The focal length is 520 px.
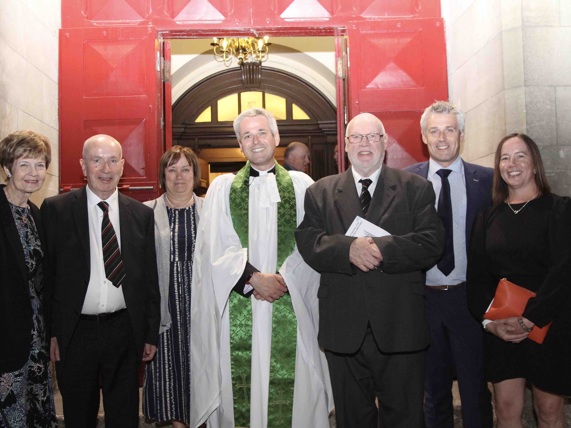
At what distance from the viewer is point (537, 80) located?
12.4ft

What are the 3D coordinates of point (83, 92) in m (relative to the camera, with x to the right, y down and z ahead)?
(-1.84, -1.10, 4.69)

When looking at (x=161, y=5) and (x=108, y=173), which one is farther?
(x=161, y=5)

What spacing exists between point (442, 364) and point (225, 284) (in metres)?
1.21

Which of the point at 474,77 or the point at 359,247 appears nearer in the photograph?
the point at 359,247

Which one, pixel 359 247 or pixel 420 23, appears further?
pixel 420 23

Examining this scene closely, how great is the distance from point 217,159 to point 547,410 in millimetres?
8705

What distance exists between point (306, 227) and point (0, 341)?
1.51m

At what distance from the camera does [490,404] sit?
2.73 meters

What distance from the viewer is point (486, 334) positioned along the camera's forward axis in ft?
8.59

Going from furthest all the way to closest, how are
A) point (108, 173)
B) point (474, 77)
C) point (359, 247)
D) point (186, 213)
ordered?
point (474, 77), point (186, 213), point (108, 173), point (359, 247)

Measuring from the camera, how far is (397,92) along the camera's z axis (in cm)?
478

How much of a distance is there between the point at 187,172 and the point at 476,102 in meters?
2.52

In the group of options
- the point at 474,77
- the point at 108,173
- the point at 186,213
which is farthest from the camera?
the point at 474,77

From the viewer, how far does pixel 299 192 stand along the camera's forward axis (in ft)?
9.87

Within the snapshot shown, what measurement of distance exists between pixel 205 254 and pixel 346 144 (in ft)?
3.24

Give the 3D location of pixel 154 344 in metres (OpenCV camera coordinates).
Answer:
(-0.71, 0.71, 2.81)

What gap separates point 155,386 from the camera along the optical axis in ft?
9.97

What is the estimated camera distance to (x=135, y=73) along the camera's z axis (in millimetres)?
4716

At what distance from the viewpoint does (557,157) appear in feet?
12.1

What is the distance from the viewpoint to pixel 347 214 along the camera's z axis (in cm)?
247

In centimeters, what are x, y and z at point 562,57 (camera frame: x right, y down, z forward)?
(198, -112, 378)

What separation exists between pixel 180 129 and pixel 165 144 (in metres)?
4.09
